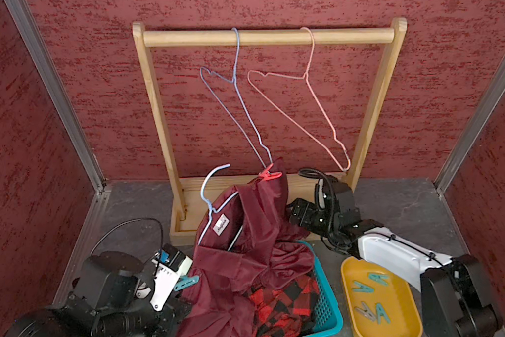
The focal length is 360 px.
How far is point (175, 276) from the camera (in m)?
0.542
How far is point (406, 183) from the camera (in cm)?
123.4
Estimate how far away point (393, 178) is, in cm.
125.5
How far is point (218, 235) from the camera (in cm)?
62.0
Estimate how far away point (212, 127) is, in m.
1.094
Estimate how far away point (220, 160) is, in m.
1.185
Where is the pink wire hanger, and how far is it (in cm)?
(344, 150), 77.7 cm
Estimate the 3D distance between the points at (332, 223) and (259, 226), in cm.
18.8
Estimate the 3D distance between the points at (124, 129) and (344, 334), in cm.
86.4
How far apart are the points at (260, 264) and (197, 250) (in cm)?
26.2
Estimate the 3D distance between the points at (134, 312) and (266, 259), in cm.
35.7
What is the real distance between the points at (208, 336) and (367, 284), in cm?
49.3
